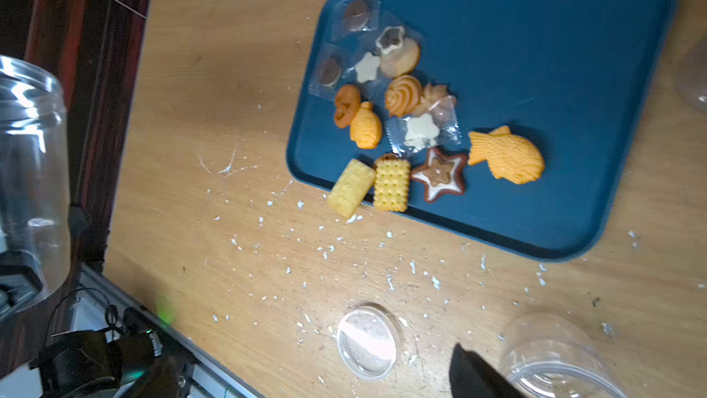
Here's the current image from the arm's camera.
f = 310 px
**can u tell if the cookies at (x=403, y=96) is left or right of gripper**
Right

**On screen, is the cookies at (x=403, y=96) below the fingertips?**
No

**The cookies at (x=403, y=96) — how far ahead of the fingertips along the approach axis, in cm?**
Around 25.2 centimeters

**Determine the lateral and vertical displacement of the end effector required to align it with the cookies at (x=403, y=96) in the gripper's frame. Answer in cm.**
Right 8.8 centimeters and up 3.1 centimeters

